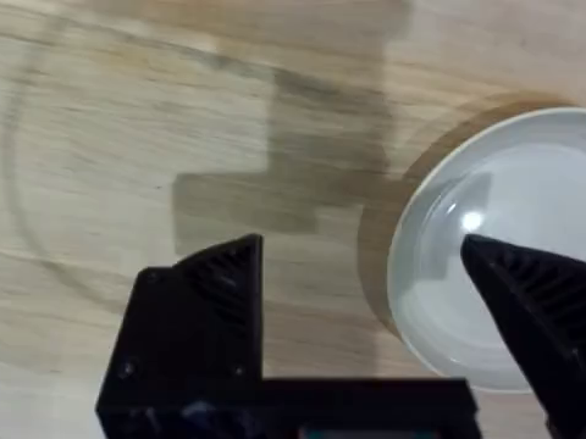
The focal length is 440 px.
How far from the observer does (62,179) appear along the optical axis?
0.813ft

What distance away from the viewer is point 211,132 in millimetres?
252

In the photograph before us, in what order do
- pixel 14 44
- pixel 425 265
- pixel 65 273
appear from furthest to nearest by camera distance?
pixel 425 265 → pixel 65 273 → pixel 14 44

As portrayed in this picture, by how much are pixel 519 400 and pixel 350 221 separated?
17.8 centimetres

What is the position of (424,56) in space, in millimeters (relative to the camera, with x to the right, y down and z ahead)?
(73, -91, 256)

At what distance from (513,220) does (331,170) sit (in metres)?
0.117

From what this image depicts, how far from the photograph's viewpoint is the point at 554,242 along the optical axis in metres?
0.288

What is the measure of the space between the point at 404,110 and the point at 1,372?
0.297 m

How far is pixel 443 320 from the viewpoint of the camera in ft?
0.966

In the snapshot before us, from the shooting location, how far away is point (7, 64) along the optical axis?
23.1cm

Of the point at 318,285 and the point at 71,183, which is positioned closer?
the point at 71,183

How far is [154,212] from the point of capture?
0.258 meters

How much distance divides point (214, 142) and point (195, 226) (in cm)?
5.1

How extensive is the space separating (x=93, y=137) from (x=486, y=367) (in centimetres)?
28.8

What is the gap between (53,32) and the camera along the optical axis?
231mm

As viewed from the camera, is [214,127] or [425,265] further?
[425,265]

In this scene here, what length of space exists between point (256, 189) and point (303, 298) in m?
0.075

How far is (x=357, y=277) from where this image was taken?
282mm

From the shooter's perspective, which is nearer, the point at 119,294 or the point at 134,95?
the point at 134,95

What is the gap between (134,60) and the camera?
0.238 m

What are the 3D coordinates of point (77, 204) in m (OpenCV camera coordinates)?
(-0.126, -0.009, 0.252)

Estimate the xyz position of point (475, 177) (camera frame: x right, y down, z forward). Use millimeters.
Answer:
(108, -25, 274)

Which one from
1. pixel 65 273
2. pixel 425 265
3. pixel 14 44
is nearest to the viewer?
pixel 14 44
